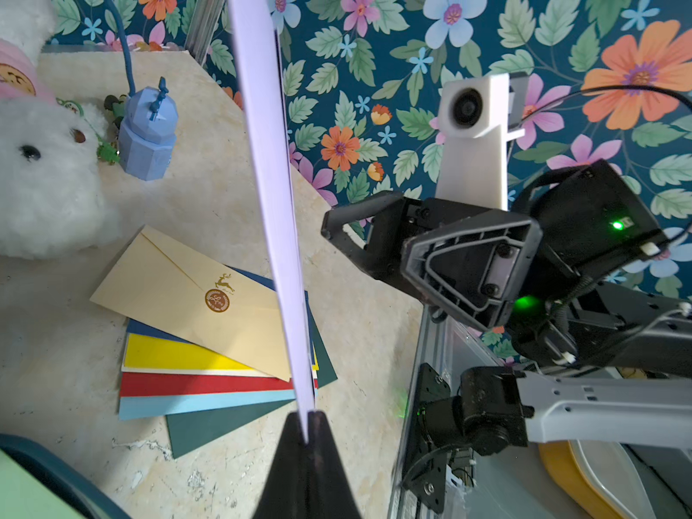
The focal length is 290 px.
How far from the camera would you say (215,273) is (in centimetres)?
35.8

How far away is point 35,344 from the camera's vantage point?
0.695 ft

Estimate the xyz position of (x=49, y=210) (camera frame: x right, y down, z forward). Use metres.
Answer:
(-0.233, -0.036, 0.202)

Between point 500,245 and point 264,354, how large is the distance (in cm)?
28.8

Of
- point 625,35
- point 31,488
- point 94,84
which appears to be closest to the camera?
point 31,488

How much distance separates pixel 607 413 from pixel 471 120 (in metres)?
0.32

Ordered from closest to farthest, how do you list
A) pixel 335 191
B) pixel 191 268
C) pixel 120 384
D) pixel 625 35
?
pixel 120 384 → pixel 191 268 → pixel 625 35 → pixel 335 191

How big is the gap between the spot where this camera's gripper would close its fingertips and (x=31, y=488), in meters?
0.19

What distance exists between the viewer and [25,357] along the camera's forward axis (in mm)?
204

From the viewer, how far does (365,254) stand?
8.51 inches

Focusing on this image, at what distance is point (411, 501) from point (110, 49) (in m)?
0.78

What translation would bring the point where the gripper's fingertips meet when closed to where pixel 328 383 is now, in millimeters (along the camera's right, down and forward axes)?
(-14, 109, 302)

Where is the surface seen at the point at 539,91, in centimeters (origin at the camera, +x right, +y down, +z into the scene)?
(29.6, -24.3, 49.0)

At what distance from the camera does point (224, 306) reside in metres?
0.34

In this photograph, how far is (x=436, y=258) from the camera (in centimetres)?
16.4

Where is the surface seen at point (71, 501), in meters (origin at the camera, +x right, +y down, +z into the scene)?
(-0.167, 0.139, 0.156)

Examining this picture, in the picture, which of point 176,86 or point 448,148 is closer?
point 448,148

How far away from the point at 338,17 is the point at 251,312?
508 millimetres

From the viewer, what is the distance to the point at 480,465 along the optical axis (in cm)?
49.7

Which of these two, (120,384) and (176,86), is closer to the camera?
(120,384)

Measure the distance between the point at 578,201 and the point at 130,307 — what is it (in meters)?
0.39

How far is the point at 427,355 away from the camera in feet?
1.91

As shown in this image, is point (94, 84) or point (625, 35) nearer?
point (94, 84)

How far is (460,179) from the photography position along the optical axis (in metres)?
0.20

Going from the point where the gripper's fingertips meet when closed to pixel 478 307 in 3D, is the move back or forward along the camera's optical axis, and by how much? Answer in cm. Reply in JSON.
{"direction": "forward", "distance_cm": 6.6}

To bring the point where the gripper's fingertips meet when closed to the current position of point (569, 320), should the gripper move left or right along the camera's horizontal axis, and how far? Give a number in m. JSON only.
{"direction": "right", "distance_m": 0.184}

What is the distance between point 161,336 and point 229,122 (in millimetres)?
419
